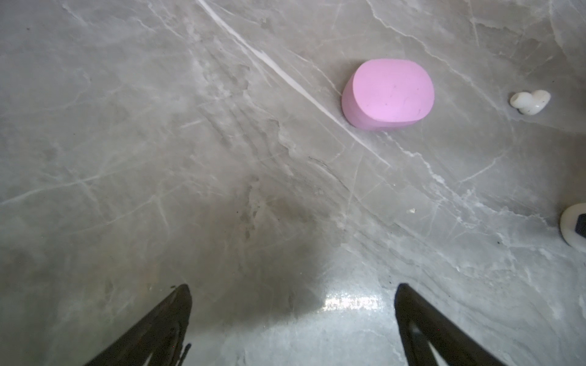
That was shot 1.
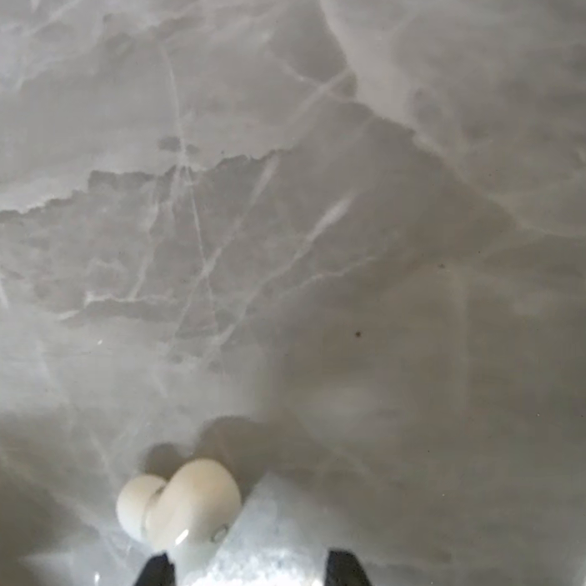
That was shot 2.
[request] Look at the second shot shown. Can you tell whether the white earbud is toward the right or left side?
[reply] left
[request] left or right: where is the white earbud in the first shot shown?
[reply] right
